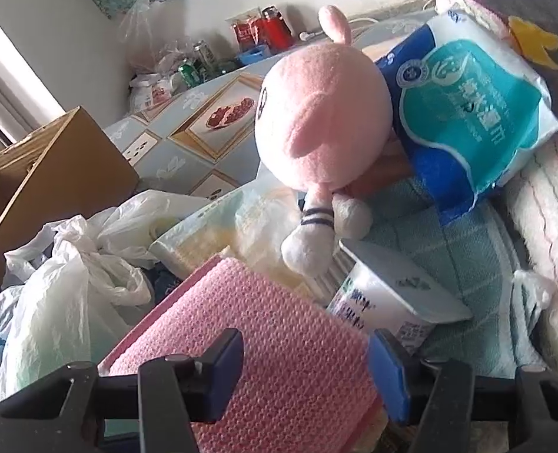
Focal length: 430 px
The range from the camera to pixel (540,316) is 16.6 cm.
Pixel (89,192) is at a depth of 43.8 cm.
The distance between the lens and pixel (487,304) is 19.1 cm.
